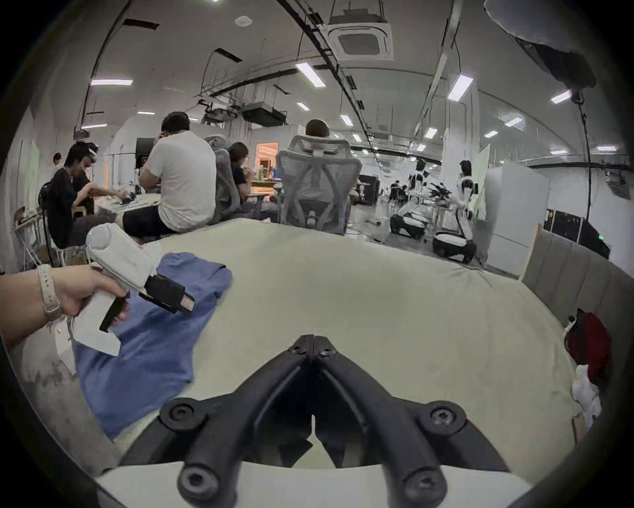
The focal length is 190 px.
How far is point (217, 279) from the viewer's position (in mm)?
475

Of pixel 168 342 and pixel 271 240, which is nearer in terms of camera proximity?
pixel 168 342

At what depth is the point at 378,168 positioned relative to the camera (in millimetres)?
7129

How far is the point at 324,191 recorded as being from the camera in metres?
1.066

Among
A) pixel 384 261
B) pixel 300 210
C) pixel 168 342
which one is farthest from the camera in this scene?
pixel 300 210

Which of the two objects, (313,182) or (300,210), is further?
(300,210)

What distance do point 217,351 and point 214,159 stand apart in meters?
1.250

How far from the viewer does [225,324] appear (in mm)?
343

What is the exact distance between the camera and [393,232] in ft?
11.275

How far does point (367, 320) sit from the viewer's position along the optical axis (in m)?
0.410

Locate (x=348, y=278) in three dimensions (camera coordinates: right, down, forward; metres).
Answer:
(0.103, 0.079, 0.597)

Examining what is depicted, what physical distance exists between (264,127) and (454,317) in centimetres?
839.9

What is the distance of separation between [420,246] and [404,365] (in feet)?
9.924

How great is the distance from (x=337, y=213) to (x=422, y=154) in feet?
24.386

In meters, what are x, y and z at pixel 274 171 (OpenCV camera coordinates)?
(-0.528, -1.017, 2.142)

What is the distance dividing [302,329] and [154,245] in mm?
827

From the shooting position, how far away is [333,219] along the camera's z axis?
3.974ft

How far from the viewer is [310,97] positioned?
5.894 m

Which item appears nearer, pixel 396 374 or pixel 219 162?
pixel 396 374

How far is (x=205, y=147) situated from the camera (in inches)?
37.57

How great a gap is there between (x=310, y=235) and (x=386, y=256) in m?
0.417

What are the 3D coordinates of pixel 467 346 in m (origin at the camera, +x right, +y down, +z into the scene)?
(0.358, 0.218, 0.316)

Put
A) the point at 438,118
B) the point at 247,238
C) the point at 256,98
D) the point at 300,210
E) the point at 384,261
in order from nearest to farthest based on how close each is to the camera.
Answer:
1. the point at 384,261
2. the point at 247,238
3. the point at 300,210
4. the point at 438,118
5. the point at 256,98
